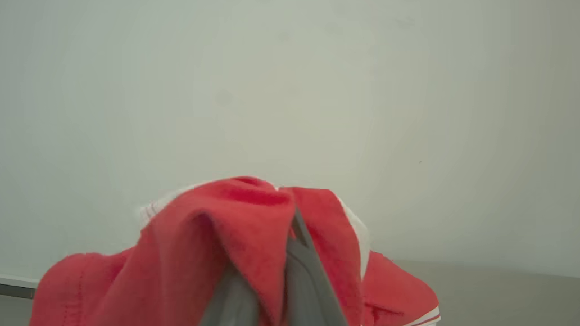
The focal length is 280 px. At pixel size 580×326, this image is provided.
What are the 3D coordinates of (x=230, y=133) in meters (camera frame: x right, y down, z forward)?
(-0.140, -0.068, 0.655)

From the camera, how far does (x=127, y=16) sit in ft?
1.947

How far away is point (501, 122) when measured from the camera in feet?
2.235

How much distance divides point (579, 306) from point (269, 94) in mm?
755

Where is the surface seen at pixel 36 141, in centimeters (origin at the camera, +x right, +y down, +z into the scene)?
(-59.7, -5.2, 62.4)

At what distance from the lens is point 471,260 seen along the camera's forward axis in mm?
759

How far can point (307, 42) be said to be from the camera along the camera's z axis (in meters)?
0.628

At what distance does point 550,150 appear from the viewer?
0.706 metres

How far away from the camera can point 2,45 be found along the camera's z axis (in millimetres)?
582

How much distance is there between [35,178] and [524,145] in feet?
4.017

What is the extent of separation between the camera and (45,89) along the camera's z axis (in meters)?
0.607

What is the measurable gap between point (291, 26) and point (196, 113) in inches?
11.03

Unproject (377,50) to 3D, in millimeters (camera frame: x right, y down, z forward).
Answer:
(194, -246, 637)

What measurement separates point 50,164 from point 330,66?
699 mm

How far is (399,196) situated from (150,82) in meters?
0.656

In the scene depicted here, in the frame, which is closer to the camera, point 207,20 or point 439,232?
point 207,20

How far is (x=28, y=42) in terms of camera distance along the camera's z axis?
58.7cm

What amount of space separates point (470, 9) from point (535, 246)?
26.70 inches

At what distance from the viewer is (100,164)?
0.644 meters

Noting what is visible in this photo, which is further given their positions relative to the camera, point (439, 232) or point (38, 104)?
point (439, 232)
